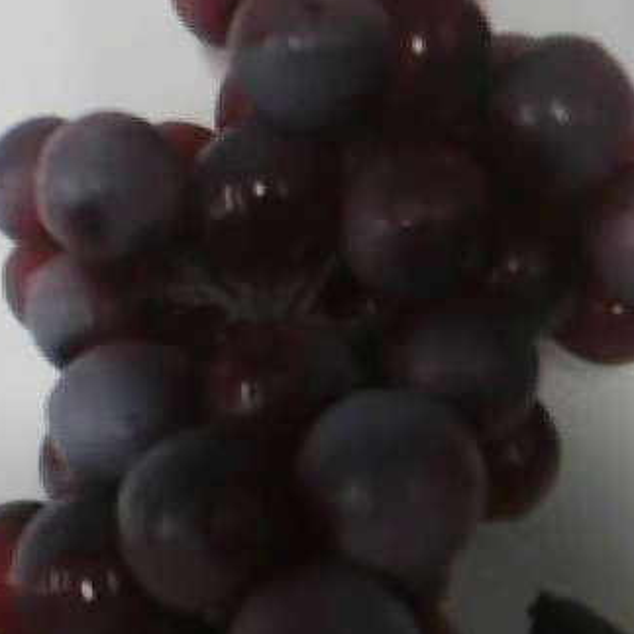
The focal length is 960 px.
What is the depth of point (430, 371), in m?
0.104
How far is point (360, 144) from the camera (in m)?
0.108
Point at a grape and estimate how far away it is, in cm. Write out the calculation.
Position in the image: (366, 262)
Edge pixels: (418, 140), (418, 295)
Span in the image = 295 - 140 = 155 px
Real span ≈ 1.6 cm
Distance = focal length × real span / span in the image = 960 × 1.6 / 155 = 9.9 cm
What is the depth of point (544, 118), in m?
0.107
